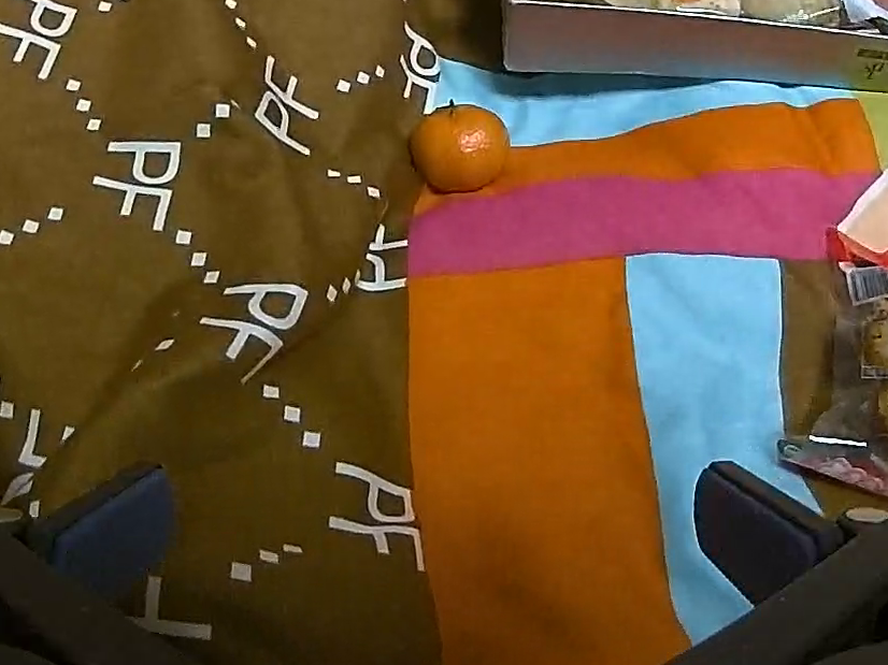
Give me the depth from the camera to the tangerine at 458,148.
The tangerine at 458,148 sits about 29.9 centimetres away.
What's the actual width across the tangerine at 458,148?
Just about 3.8 centimetres.
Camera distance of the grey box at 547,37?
Close to 31.7 centimetres.
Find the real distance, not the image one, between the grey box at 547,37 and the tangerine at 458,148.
The distance is about 6.5 centimetres.
